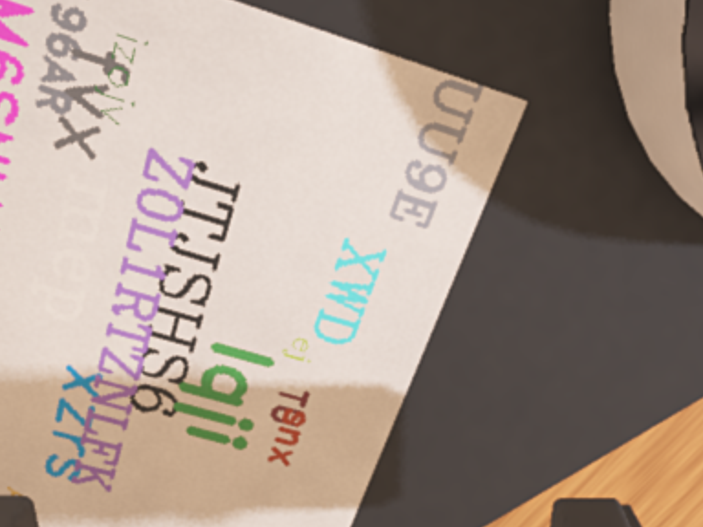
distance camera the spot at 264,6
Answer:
108 mm
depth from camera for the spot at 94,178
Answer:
118 mm
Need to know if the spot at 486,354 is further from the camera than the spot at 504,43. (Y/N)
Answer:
Y
